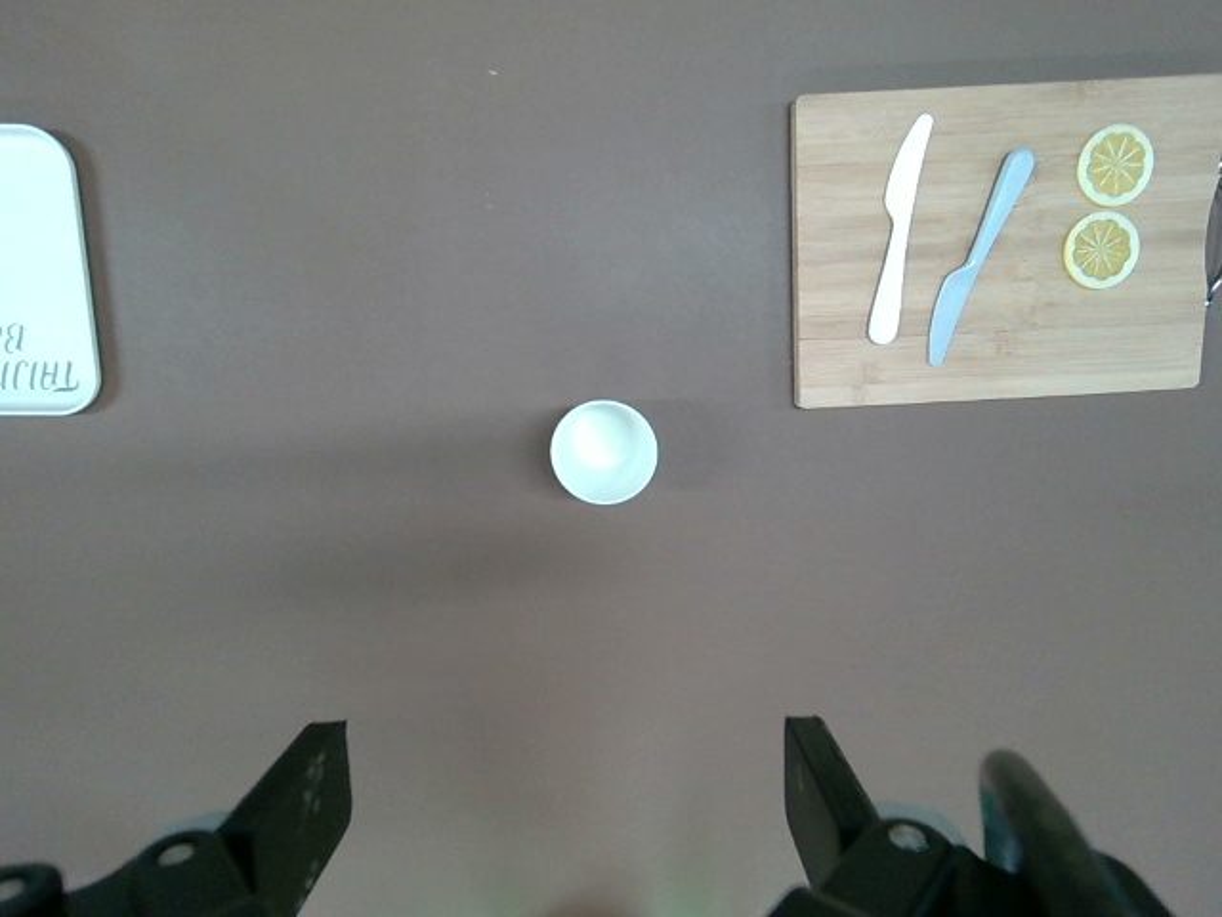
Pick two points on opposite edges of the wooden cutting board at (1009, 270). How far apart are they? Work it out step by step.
Real size ≈ 23.9 cm
Edges: (1000, 87), (1016, 396)
Apparent size = √((1016 − 1000)² + (396 − 87)²) = 309 px
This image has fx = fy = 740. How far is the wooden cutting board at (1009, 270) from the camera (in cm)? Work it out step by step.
Depth = focal length × real size / apparent size = 740 × 23.9 / 309 = 57.2 cm
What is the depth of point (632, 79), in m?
0.564
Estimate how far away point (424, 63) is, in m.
0.560
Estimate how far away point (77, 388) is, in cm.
59.2
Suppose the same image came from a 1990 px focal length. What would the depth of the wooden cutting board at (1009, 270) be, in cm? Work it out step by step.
Depth = focal length × real size / apparent size = 1990 × 23.9 / 309 = 153.9 cm
